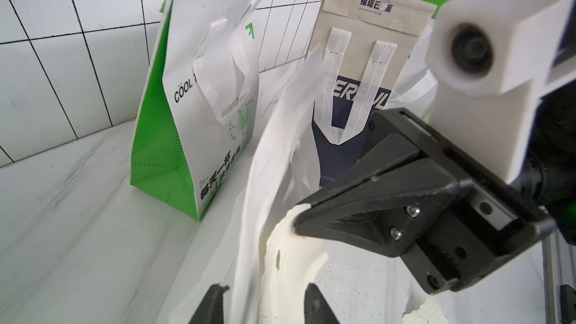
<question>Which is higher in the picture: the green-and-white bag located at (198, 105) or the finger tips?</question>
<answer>the green-and-white bag located at (198, 105)</answer>
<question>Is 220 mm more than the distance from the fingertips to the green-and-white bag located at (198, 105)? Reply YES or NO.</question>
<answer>YES</answer>
